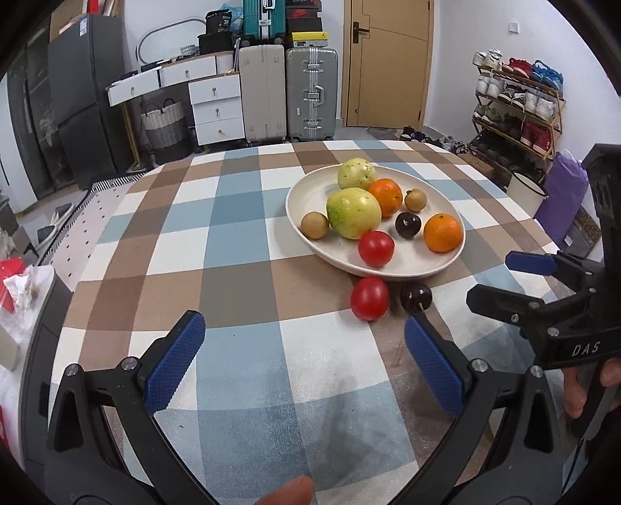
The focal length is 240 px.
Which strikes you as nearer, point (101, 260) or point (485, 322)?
point (485, 322)

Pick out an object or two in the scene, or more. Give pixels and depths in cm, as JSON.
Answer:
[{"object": "checked worktop", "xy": [233, 233], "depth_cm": 29.0}]

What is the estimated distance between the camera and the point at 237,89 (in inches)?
61.07

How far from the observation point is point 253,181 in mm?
388

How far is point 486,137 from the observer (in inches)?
57.88

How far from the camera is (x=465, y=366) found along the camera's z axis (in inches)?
2.48

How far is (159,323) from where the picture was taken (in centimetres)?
19.2

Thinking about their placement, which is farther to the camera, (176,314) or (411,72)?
(411,72)

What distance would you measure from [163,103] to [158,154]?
1.955 feet

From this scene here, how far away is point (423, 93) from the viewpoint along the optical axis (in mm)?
2356

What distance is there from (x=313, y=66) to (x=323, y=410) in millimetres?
2150

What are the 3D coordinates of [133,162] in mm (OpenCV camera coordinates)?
(-1633, -776, 1763)

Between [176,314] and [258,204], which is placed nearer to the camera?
[176,314]

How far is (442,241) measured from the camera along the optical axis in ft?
0.775

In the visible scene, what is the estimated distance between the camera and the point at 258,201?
1.123 feet

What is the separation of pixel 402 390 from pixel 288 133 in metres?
2.146

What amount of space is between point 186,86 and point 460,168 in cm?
228.3

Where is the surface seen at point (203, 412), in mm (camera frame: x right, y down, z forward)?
(-76, 129, 137)
